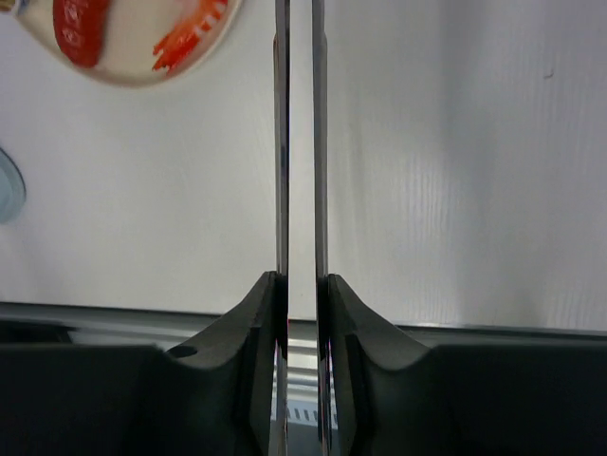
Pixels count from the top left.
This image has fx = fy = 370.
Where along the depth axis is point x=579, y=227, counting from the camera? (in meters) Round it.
0.25 m.
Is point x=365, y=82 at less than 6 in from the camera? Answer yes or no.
No.
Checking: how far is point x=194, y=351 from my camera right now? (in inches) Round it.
3 in.
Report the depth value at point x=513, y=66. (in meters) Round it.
0.21 m.
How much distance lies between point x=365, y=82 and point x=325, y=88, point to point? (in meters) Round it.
0.03 m.
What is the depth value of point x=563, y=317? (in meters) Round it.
0.28 m.
